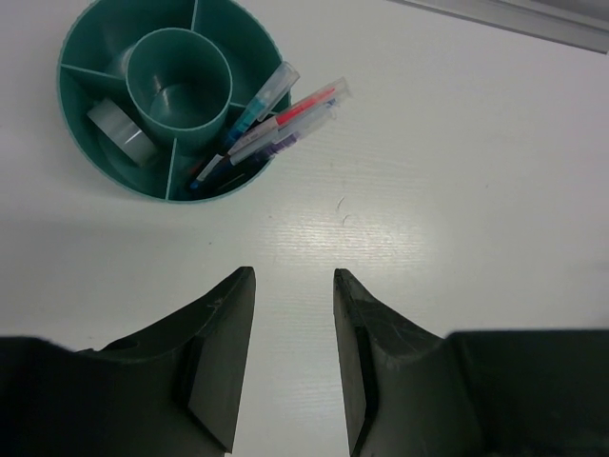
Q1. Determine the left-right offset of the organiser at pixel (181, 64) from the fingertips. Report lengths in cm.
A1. Should be 8.6 cm left.

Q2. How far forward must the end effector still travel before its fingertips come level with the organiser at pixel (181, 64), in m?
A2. 0.185 m more.

